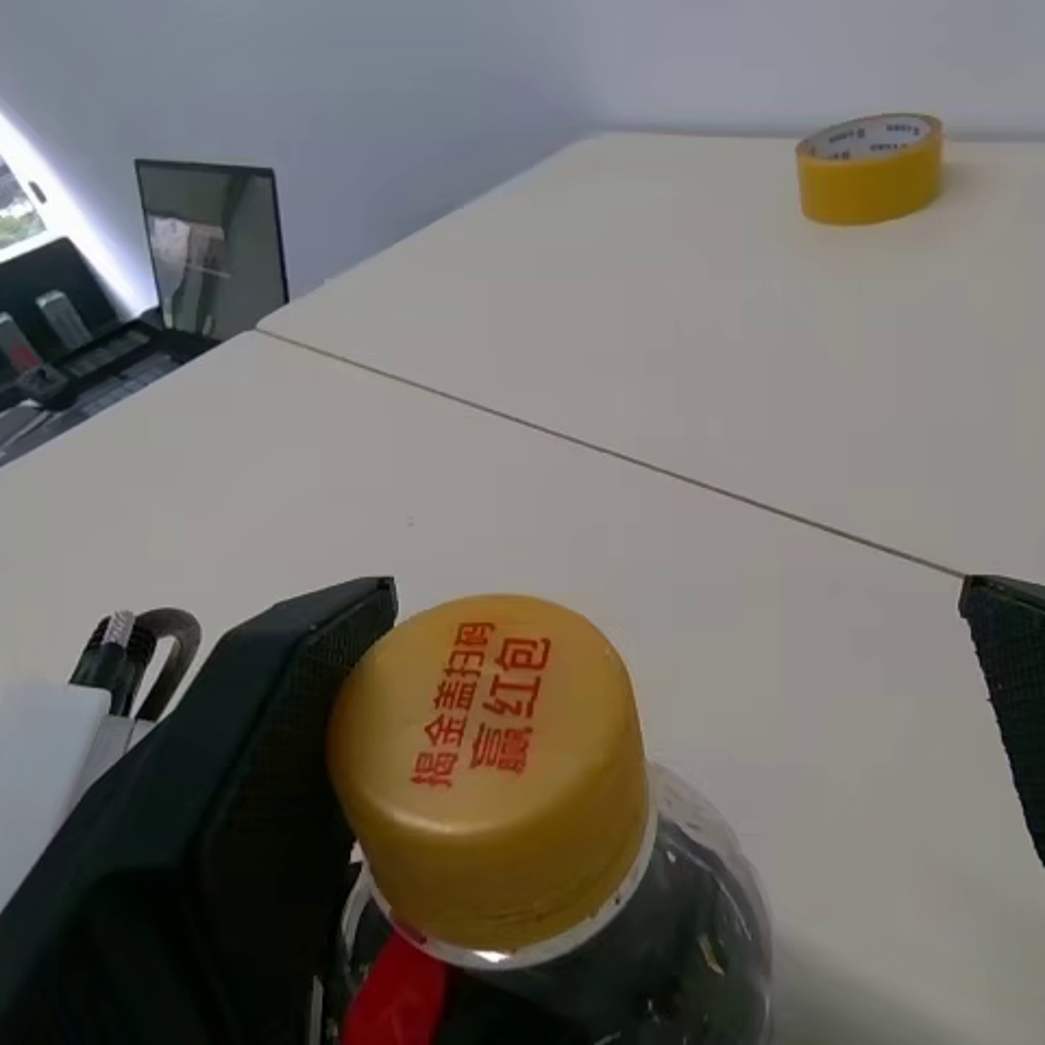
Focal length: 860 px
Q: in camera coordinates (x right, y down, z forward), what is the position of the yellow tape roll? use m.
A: (0.160, -0.200, 0.482)
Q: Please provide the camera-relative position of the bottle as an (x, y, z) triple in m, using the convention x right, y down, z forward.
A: (-0.004, 0.030, 0.076)
